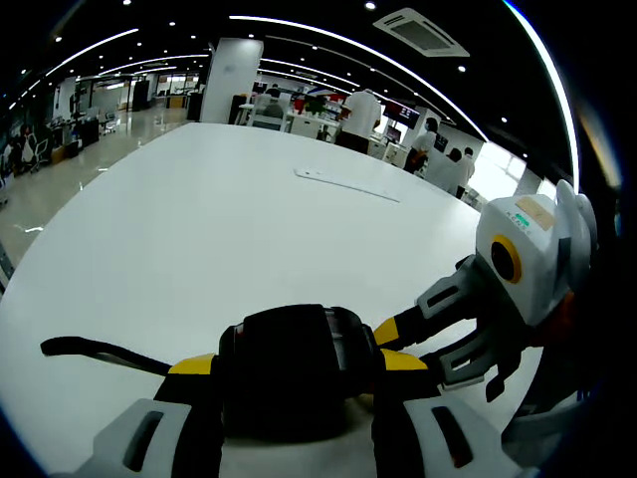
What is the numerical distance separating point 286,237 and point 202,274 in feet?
0.37

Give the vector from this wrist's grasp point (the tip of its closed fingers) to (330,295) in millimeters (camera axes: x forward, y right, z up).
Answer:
(92, 20, 15)

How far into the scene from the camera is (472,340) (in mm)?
107

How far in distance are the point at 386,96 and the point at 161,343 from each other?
7521 millimetres

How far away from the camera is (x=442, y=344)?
0.19 metres

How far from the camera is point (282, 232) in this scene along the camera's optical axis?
0.863 ft

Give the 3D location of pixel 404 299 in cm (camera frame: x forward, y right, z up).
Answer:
(23.0, 11.6, -5.7)

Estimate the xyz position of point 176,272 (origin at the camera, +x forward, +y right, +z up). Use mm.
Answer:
(177, -127, -20)

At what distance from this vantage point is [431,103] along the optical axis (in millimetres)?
4165

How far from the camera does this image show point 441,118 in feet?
14.93

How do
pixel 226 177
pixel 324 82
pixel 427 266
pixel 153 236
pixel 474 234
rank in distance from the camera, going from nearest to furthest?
1. pixel 153 236
2. pixel 427 266
3. pixel 226 177
4. pixel 474 234
5. pixel 324 82

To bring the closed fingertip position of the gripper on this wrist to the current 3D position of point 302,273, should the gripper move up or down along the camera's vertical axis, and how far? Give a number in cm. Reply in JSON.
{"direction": "up", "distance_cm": 3.6}

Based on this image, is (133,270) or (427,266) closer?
(133,270)

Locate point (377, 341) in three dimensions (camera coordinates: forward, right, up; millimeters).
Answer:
(152, 56, -71)

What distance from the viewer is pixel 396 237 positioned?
336mm

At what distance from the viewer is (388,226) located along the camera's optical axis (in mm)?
356

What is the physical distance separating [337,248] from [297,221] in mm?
69

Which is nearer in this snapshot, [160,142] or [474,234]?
[160,142]

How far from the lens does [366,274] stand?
246 millimetres

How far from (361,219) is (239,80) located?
209.57 inches

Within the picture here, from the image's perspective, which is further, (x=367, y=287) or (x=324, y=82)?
(x=324, y=82)

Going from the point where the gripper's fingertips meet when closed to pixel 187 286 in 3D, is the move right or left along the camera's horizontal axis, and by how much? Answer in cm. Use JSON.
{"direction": "left", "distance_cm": 11.4}

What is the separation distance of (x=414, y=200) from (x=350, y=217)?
0.32 meters

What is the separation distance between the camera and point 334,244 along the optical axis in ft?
0.90

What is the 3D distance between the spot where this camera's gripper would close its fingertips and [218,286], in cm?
11.1

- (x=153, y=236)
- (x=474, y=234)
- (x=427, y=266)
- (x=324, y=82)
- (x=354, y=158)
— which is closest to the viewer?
(x=153, y=236)

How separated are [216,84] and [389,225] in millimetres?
5350
